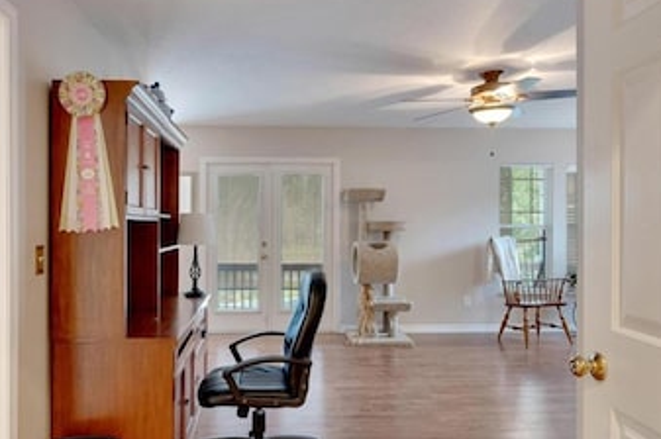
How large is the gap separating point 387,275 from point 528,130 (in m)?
2.54

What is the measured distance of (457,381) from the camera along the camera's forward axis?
4781 mm

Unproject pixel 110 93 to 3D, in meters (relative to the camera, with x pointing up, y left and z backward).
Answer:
(0.55, 0.96, -2.46)

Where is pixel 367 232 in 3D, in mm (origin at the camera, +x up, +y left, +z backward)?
(-149, -393, -6555)

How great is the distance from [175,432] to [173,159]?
2201 mm

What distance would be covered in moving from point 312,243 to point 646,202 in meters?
5.54

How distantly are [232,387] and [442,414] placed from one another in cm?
175

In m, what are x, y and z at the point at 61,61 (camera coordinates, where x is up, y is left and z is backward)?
(0.73, 1.26, -2.63)

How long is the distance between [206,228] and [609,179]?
3031mm

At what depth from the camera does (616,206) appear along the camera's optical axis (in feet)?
4.29

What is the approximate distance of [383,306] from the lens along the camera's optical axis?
6.11m

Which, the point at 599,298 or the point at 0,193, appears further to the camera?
the point at 0,193

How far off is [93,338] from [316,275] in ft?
3.54

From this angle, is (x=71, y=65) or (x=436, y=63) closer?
(x=71, y=65)

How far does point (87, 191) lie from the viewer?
2379 mm

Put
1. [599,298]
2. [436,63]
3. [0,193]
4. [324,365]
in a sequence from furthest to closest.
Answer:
[324,365] > [436,63] > [0,193] > [599,298]

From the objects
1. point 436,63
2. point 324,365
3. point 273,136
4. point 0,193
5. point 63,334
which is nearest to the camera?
point 0,193

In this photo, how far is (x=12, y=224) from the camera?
6.85ft

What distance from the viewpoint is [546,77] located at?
4.67 m

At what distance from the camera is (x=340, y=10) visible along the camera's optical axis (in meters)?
3.05

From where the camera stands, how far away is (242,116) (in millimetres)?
6004

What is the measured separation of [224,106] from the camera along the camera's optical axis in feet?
18.0

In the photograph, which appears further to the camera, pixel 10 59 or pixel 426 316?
pixel 426 316
